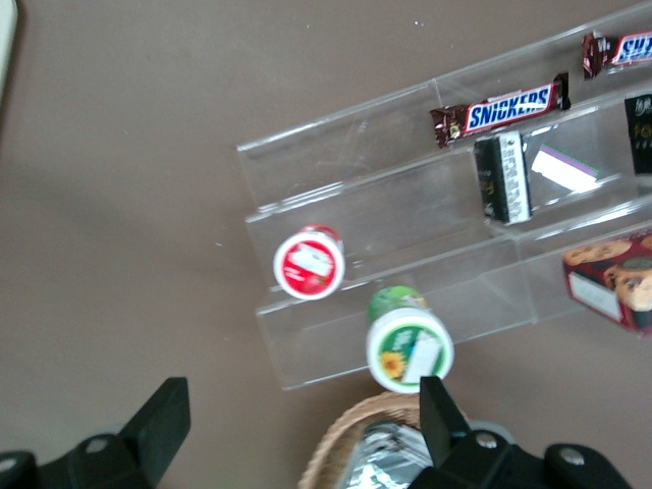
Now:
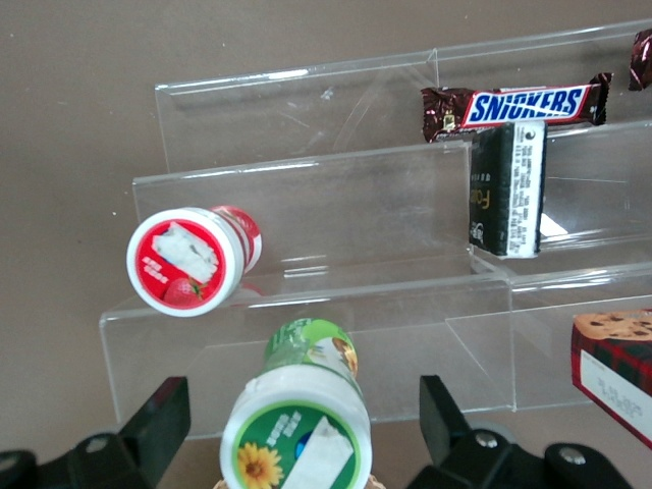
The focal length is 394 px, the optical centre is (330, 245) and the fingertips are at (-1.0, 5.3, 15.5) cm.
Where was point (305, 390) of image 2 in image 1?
[408, 318]
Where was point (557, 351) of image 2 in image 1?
[556, 278]
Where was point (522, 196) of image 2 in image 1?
[513, 182]
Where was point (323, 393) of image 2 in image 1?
[418, 318]
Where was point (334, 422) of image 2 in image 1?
[427, 332]
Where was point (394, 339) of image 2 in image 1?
[447, 291]
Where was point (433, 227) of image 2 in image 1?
[458, 210]
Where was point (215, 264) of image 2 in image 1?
[329, 263]
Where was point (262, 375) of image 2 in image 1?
[378, 319]
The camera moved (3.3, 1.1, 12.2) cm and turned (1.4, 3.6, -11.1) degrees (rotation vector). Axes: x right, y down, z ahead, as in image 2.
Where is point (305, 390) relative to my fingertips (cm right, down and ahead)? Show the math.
Match in image 1: (408, 318)
Lens distortion: small
With the camera's turn undone = (408, 318) rotated by (-1.4, -3.6, 11.1) degrees = (367, 338)
Parallax in x = 367 - 305 = 62 px
Pixels from centre = 367 - 330 = 37 px
Depth = (focal length * move right - pixels from centre * move ahead) / parallax = (394 * 3.3 - 37 * 12.2) / 62 = (1300.2 - 451.4) / 62 = 848.8 / 62 = 13.7 cm
Right of the camera = (x - centre x) * depth / focal length = (305 - 330) * 13.7 / 394 = -0.9 cm
Down from the camera = (y - centre y) * depth / focal length = (390 - 245) * 13.7 / 394 = 5.0 cm
From the fingertips = (right, down, depth) - fingertips = (-0.9, 5.0, 13.7) - (-1.0, 5.3, 15.5) = (0.1, -0.3, -1.8) cm
Would the fingertips close on that exact spot? yes
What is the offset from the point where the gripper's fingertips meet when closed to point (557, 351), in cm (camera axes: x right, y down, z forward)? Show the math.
Match in image 1: (556, 278)
Lens distortion: small
With the camera's turn undone = (556, 278) rotated by (-1.4, -3.6, 11.1) degrees = (514, 326)
Parallax in x = 514 - 557 = -43 px
Pixels from centre = 514 - 330 = 184 px
Depth = (focal length * move right - pixels from centre * move ahead) / parallax = (394 * 3.3 - 184 * 12.2) / (-43) = (1300.2 - 2244.8) / (-43) = -944.6 / (-43) = 22.0 cm
Right of the camera: about 12.9 cm
Down from the camera: about 6.0 cm
From the fingertips = (right, down, depth) - fingertips = (12.9, 6.0, 22.0) - (-1.0, 5.3, 15.5) = (13.9, 0.7, 6.5) cm
Would the fingertips close on that exact spot? no
